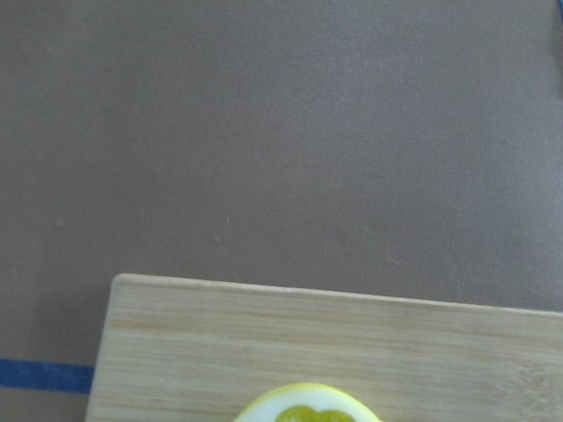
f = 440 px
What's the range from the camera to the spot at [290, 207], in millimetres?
193 millimetres

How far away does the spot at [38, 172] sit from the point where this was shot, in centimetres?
19.2 centimetres

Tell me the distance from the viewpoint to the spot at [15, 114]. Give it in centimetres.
19.9 centimetres

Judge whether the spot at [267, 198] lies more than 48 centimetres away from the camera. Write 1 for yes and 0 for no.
0

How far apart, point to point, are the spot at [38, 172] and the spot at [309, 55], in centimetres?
13.5 centimetres

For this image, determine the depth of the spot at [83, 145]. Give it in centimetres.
19.6 centimetres

